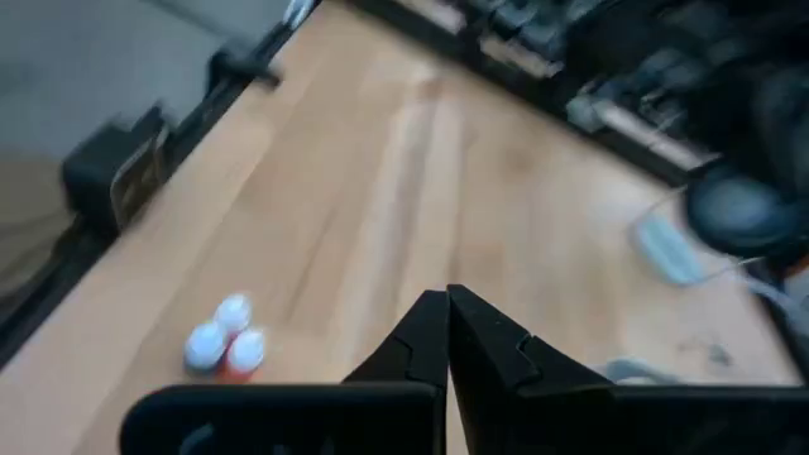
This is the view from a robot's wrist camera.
width of the white cap near (206, 343) in scene (centimetres):
1.8
the white cap near (206, 343) depth (centimetres):
19.5
